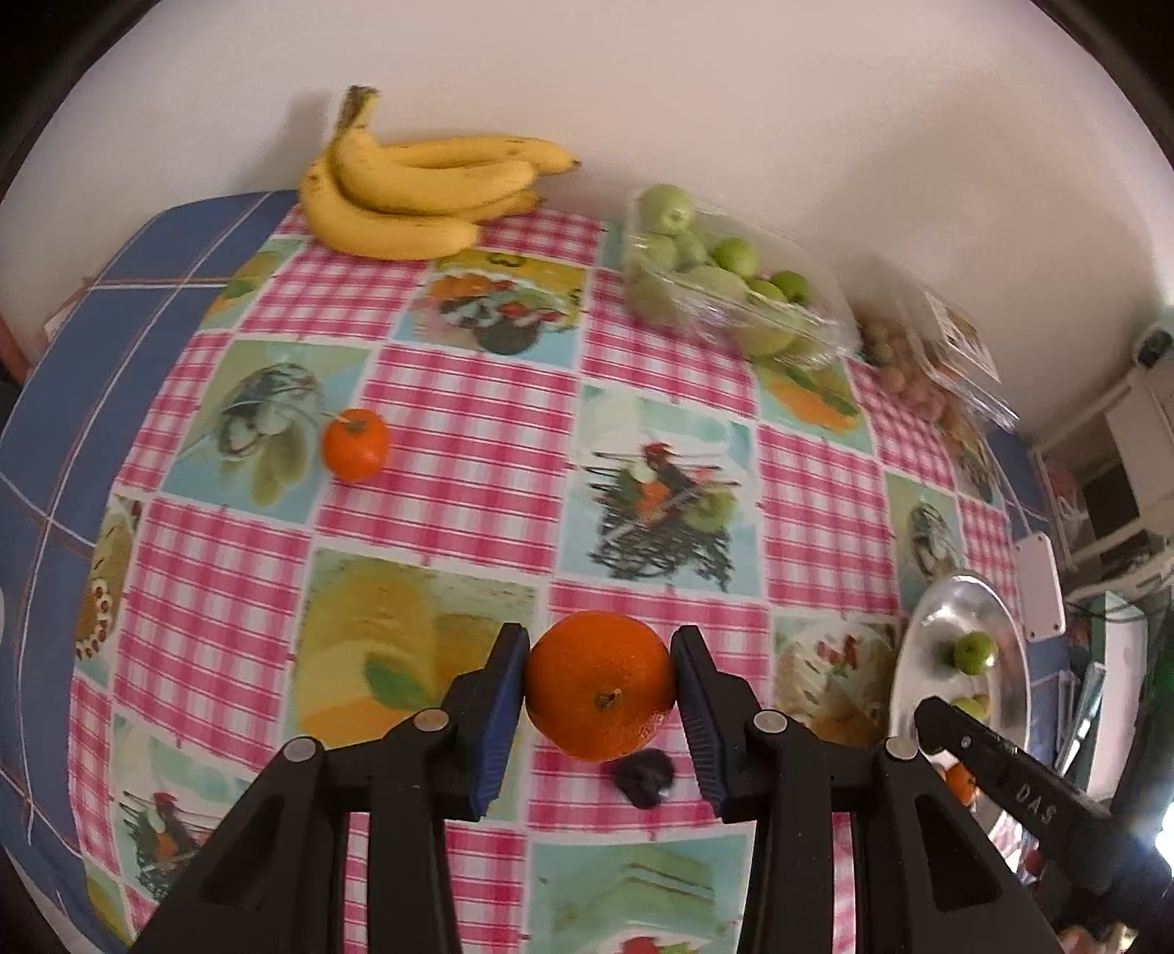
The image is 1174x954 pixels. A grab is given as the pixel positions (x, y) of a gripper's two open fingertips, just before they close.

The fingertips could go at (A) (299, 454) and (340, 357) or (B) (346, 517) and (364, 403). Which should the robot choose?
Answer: B

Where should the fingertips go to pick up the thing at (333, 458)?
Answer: [[313, 481], [411, 432]]

